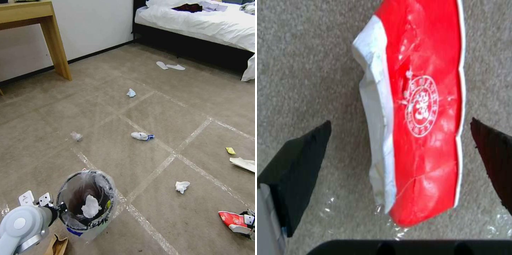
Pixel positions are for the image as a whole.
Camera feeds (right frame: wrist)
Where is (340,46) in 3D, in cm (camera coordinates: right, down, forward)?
(-4.0, -5.4, 15.5)

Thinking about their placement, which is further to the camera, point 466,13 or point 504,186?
point 466,13

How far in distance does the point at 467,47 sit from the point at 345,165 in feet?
0.50

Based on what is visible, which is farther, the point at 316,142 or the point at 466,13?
the point at 466,13

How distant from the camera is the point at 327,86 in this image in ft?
0.52

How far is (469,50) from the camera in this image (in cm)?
17.3

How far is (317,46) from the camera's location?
0.15m

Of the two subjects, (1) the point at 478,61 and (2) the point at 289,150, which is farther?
(1) the point at 478,61

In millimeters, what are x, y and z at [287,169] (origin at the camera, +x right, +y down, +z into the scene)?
(-43, 14, 77)

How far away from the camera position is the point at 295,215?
3.22 inches

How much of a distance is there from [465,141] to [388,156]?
0.12 meters

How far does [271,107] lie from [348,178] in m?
0.09

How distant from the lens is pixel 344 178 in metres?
0.18

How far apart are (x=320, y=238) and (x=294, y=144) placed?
4.95 inches

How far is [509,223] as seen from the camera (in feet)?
0.72

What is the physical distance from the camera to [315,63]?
0.506 ft

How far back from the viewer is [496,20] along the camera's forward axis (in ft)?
0.57
